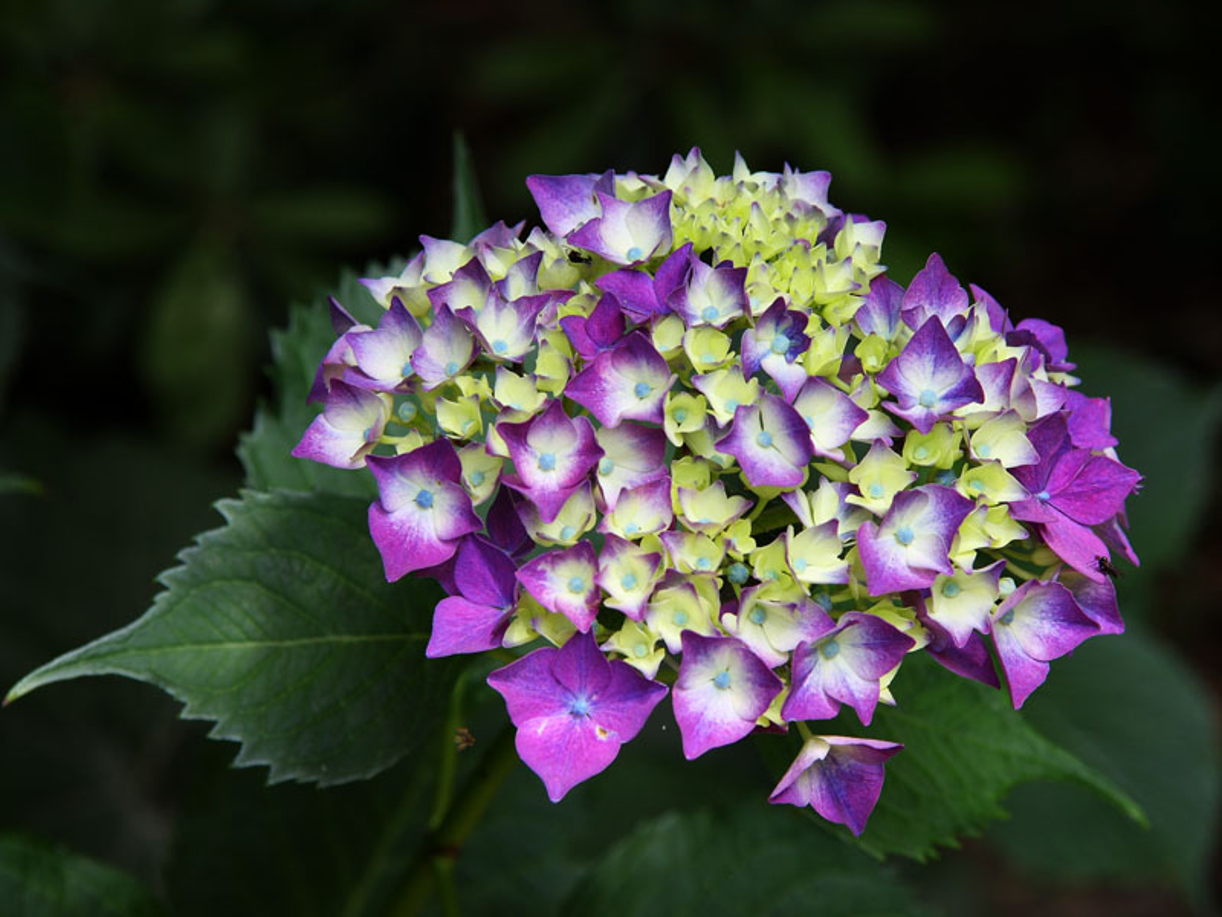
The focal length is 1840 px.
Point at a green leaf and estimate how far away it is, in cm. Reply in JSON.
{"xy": [955, 761], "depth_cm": 34.9}
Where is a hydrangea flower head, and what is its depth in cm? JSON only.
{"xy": [723, 468], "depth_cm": 30.4}
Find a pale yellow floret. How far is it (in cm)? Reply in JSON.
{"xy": [536, 624], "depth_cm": 29.4}
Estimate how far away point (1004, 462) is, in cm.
30.6
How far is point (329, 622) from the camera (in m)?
0.340
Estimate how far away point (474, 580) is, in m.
0.297
